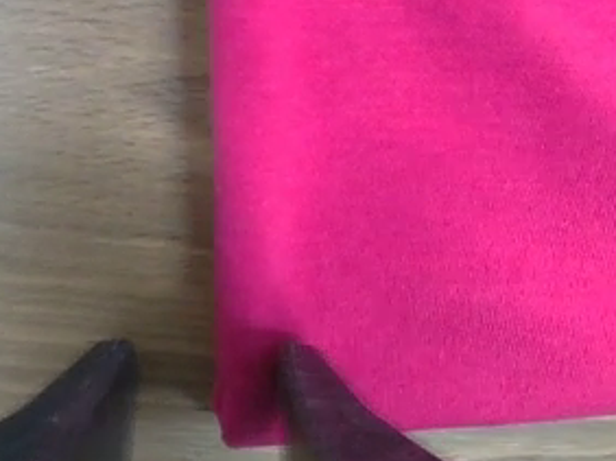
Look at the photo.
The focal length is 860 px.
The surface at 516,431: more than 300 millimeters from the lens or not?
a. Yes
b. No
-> b.
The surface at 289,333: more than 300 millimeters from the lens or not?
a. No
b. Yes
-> a.
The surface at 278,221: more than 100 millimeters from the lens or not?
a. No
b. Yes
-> b.
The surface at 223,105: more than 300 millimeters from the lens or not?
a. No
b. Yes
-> a.
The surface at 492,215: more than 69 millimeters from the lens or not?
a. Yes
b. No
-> a.
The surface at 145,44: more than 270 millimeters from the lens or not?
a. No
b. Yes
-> a.
